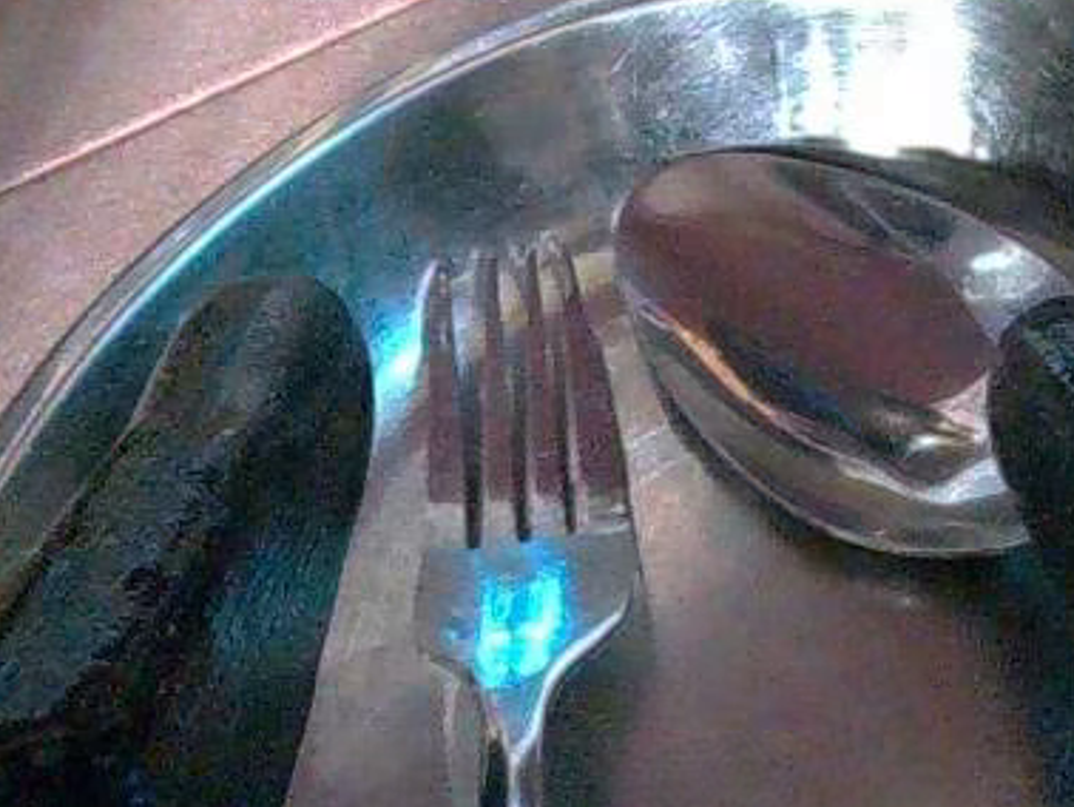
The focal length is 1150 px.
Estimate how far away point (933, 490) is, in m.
0.118
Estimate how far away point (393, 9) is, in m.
0.214
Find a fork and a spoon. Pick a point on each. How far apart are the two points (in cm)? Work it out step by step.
Fork: pixel (532, 569), depth ≈ 11.6 cm
Spoon: pixel (822, 308), depth ≈ 12.8 cm
Difference across the image ≈ 4.1 cm
Depth difference = 12.8 − 11.6 = 1.2 cm
Straight-line distance = √(difference across the image² + depth difference²) = √(4.1² + 1.2²) = 4.3 cm
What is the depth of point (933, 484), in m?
0.118
